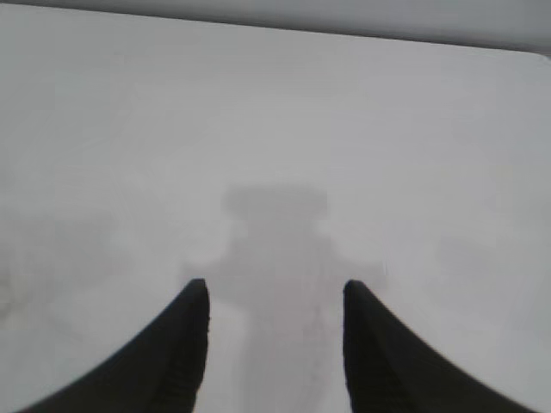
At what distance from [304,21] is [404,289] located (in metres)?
0.28

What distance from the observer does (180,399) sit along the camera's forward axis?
0.09 meters

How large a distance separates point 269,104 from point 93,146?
0.536 ft

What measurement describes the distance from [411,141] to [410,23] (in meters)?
0.12

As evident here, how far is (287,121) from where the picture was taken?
0.41m

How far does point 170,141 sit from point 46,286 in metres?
0.16

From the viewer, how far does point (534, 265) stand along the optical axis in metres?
0.40

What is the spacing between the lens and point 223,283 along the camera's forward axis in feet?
1.27

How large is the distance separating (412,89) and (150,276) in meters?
0.29

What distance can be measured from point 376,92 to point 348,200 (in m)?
0.10

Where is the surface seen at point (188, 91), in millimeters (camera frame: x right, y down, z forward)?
(-83, -98, 409)

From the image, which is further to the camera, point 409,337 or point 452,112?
point 452,112

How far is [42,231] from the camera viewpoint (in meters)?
0.39

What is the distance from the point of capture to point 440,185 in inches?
15.82

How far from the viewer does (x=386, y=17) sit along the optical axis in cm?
43.0

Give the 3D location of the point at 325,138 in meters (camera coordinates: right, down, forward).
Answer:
(0.043, -0.054, 0.406)

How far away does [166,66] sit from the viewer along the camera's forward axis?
412mm

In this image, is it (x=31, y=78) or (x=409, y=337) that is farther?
(x=31, y=78)

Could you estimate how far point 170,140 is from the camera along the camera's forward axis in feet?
1.32

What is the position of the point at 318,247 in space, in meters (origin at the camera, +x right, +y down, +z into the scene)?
(0.035, 0.045, 0.393)
